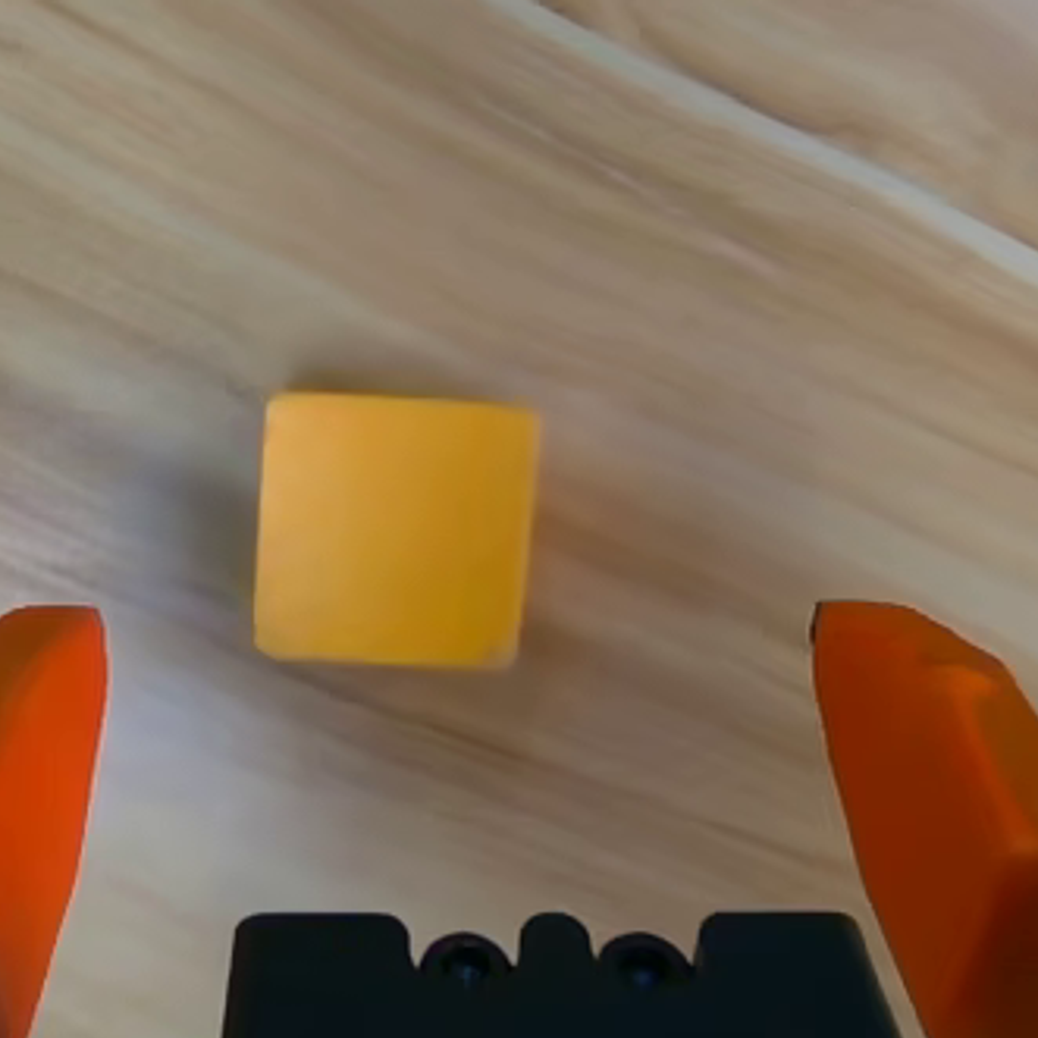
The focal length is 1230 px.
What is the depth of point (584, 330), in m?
0.214
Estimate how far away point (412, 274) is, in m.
0.211
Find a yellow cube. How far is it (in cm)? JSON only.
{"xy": [396, 503], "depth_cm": 18.5}
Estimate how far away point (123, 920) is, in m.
0.227
